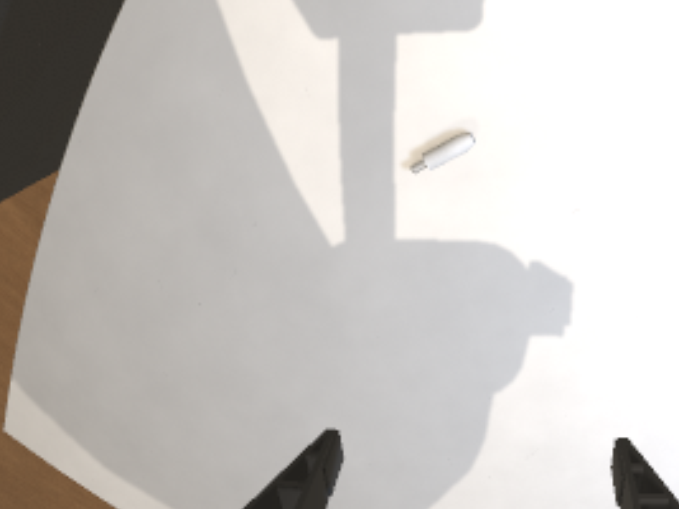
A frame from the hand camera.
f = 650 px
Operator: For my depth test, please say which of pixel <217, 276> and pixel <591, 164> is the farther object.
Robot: Pixel <217, 276>
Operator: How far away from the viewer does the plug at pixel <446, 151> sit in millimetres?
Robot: 383 mm
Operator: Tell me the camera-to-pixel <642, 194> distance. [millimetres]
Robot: 371 mm
